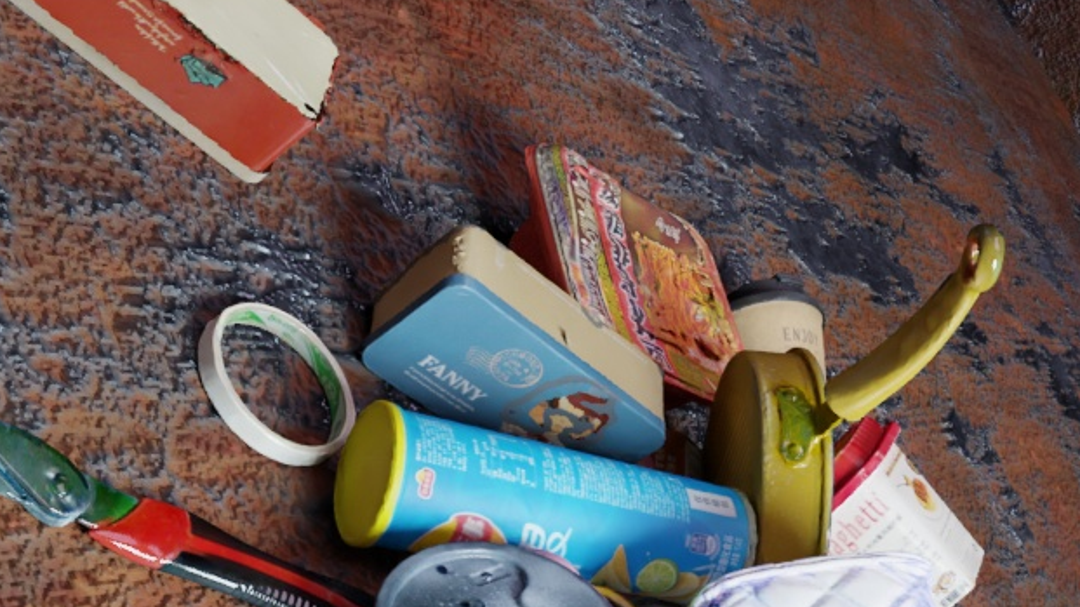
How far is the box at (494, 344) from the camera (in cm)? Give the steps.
Edge pixels: (399, 277), (639, 462)
Physical size across the line of sight ≈ 16.9 cm
Size in the image = √((639 - 399)² + (462 - 277)²) = 303 px
Focal length ≈ 1600 px
Distance = focal length · physical size / size in the image = 1600 · 16.9 / 303 = 89.2 cm
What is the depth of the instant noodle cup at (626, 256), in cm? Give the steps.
Edge pixels: (526, 156), (741, 349)
Physical size across the line of sight ≈ 18.7 cm
Size in the image = √((741 - 526)² + (349 - 156)²) = 289 px
Distance = focal length · physical size / size in the image = 1600 · 18.7 / 289 = 103.5 cm
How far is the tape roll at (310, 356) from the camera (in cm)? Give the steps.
Edge pixels: (217, 315), (333, 454)
Physical size across the line of sight ≈ 8.9 cm
Size in the image = √((333 - 217)² + (454 - 315)²) = 181 px
Distance = focal length · physical size / size in the image = 1600 · 8.9 / 181 = 78.7 cm
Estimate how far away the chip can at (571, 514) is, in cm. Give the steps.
Edge pixels: (337, 469), (756, 541)
Physical size across the line of sight ≈ 21.6 cm
Size in the image = √((756 - 337)² + (541 - 469)²) = 425 px
Distance = focal length · physical size / size in the image = 1600 · 21.6 / 425 = 81.3 cm
